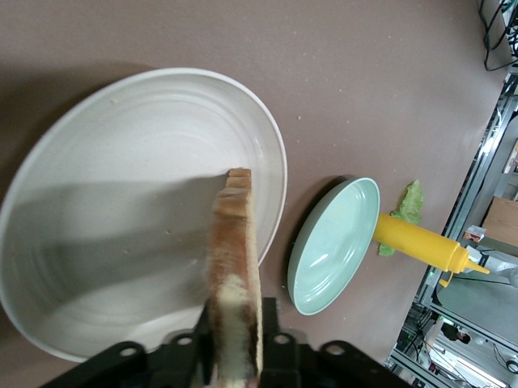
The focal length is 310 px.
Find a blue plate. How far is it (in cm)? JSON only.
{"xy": [335, 236], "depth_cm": 45.5}
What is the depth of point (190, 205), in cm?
22.8
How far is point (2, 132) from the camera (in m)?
0.143
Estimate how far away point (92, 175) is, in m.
0.167
